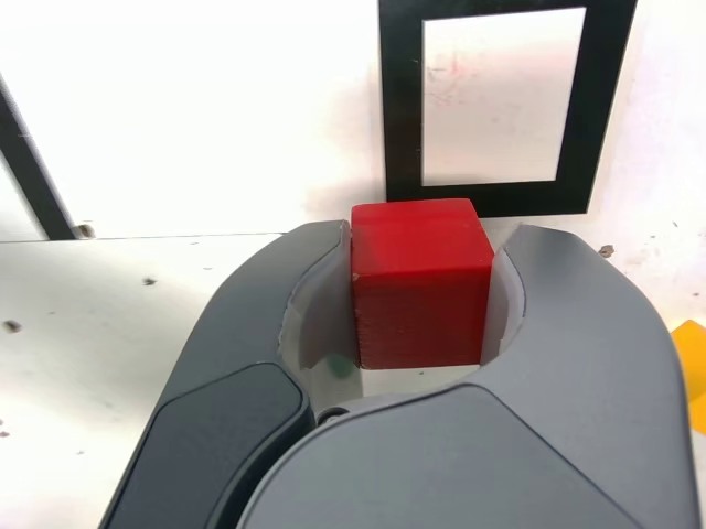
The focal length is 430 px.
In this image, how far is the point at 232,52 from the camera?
18.0cm

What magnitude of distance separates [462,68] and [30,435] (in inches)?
16.08

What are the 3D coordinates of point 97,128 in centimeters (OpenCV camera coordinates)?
(-11.9, -6.5, 20.2)

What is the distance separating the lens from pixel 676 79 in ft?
0.574

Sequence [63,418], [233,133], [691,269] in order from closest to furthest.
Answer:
[233,133]
[691,269]
[63,418]

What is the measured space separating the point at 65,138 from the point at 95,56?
4.5 cm

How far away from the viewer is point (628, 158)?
0.193 m

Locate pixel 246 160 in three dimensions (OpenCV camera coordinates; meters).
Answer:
(-0.049, -0.050, 0.206)

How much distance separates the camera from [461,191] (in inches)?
8.15

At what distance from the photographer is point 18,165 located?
8.46 inches

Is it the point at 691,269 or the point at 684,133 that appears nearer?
the point at 684,133

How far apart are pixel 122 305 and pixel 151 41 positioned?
0.504ft

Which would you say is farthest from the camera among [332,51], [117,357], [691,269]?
[117,357]

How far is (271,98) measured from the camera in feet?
0.622

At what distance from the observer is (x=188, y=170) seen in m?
0.210

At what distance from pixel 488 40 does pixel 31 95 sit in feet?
0.668

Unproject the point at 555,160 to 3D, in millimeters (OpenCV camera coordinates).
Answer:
(94, -48, 196)

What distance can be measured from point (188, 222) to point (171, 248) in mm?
21

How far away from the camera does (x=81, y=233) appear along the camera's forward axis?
0.234 meters

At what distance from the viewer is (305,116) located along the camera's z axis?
7.59 inches

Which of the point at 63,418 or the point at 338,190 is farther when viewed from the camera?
the point at 63,418

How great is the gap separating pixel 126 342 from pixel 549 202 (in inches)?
10.39

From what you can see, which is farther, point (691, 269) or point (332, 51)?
point (691, 269)
